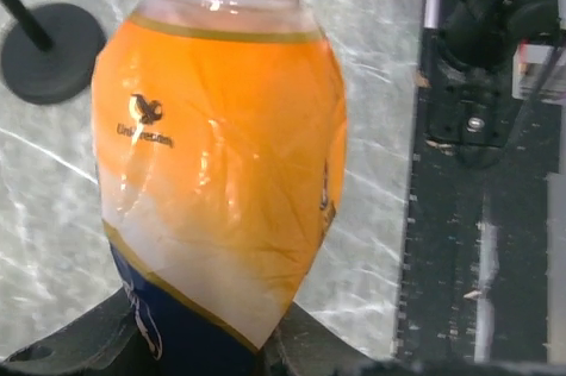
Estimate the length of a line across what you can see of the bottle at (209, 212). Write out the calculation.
True size ≈ 4.5 cm
Endpoints: (101, 212), (335, 212)
Size in pixels = 335 - 101 = 234 px
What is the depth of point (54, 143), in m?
0.461
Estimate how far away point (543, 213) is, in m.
0.393
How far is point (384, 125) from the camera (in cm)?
43.1
